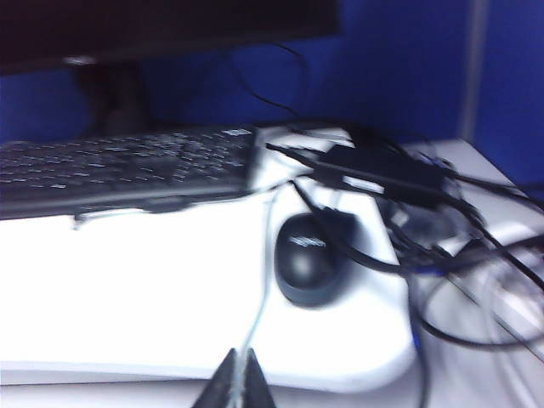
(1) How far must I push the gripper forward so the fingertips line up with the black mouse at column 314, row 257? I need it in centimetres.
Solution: 13.8
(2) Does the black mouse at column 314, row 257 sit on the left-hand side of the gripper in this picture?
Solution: no
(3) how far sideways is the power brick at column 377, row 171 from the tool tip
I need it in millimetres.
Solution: 104 to the right
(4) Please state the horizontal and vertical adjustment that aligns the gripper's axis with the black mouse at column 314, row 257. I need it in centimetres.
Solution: 3.1 to the right and 8.4 down
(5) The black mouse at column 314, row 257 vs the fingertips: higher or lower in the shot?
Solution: higher
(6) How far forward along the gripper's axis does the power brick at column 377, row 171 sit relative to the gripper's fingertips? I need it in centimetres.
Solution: 28.5
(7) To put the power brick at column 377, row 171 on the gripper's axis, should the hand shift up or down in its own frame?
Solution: down
